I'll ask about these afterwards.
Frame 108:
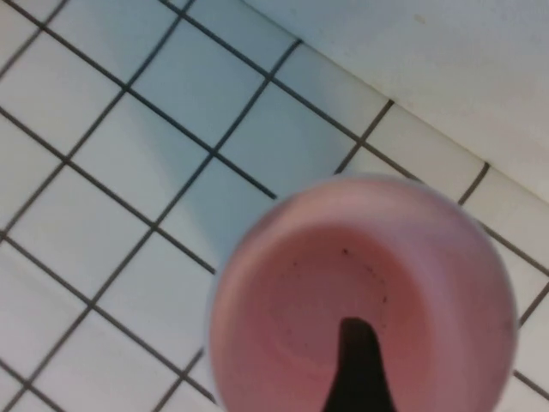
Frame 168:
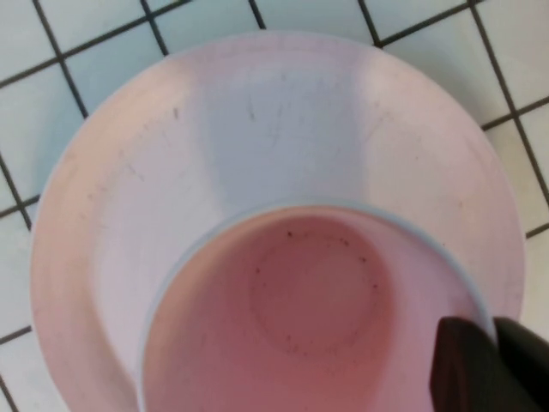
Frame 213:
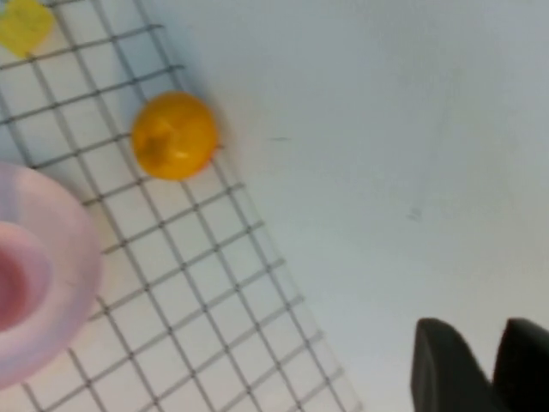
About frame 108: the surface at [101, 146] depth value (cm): 25.6
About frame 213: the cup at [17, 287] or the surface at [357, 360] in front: cup at [17, 287]
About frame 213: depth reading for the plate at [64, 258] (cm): 46.8
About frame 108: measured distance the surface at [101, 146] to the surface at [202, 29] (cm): 7.8
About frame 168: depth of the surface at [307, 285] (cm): 23.6
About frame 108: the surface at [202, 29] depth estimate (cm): 26.3
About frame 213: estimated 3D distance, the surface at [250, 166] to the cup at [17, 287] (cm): 23.9
